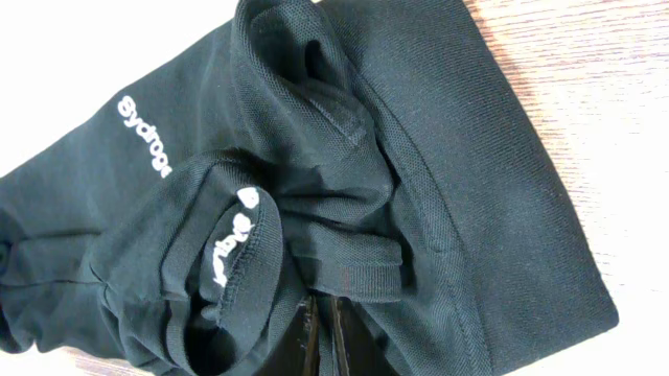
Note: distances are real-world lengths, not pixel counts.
Prompt: Work out how far the spot at x=58, y=156 is from the spot at x=79, y=17.
Response: approx. 99 millimetres

Prompt: What distance is the spot at x=301, y=94 from the camera at?
Response: approx. 129 millimetres

Prompt: Is the spot at x=58, y=156 nearer the camera than the spot at x=295, y=239 is?
Response: no

Prompt: The spot at x=79, y=17 or the spot at x=409, y=172: which one is farther away from the camera?
Response: the spot at x=79, y=17

Prompt: Let me know the depth of the spot at x=598, y=296.
Response: approx. 128 millimetres

Prompt: What's the length of the vector from the spot at x=301, y=94 to the spot at x=409, y=172?
Response: approx. 52 millimetres

